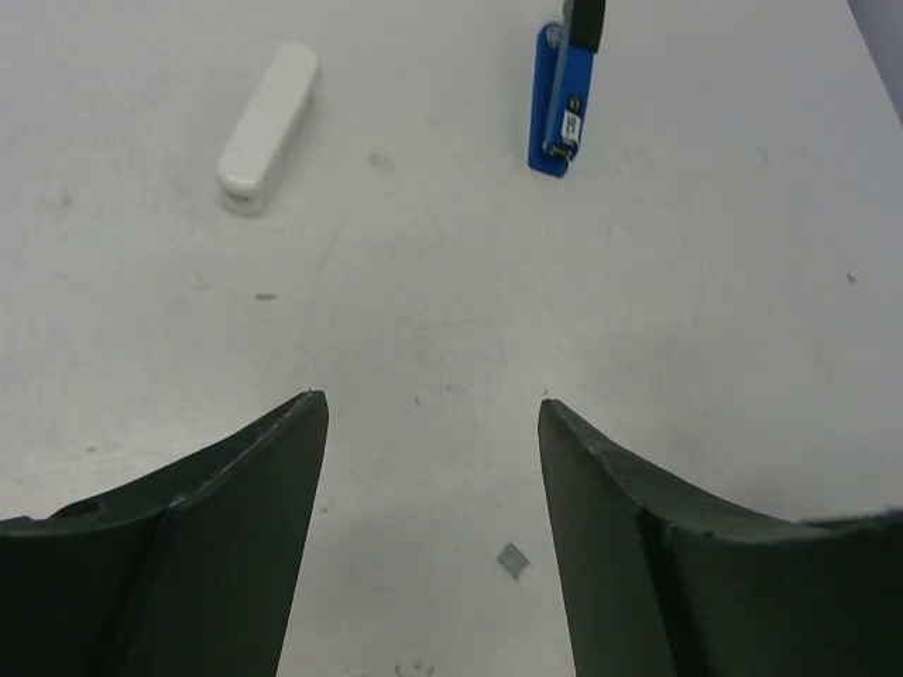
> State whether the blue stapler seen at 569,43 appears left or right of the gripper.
right
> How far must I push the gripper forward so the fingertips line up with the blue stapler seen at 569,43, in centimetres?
35.8
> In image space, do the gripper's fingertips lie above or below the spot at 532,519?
above
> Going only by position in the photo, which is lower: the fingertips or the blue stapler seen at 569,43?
the fingertips
